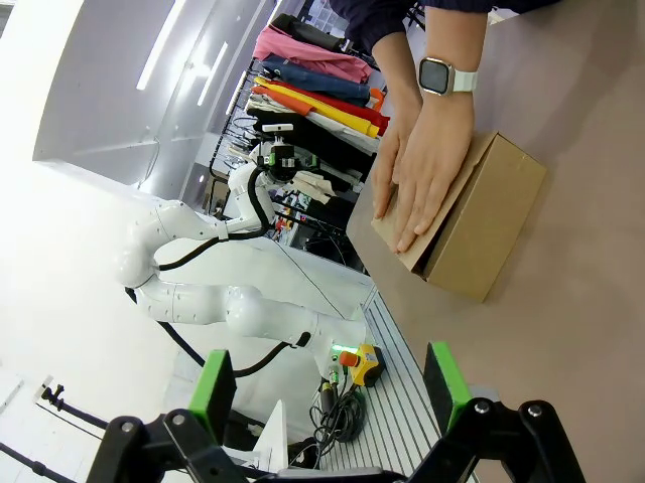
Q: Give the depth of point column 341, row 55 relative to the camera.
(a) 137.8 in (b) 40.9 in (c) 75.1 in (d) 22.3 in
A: (c) 75.1 in
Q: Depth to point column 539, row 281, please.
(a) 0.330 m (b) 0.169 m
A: (a) 0.330 m
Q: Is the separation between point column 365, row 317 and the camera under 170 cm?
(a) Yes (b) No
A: (a) Yes
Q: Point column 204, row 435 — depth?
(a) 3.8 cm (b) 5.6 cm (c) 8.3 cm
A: (c) 8.3 cm
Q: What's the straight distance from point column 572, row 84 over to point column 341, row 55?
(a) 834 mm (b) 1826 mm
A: (b) 1826 mm
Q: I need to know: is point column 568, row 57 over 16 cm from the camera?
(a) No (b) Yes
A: (b) Yes
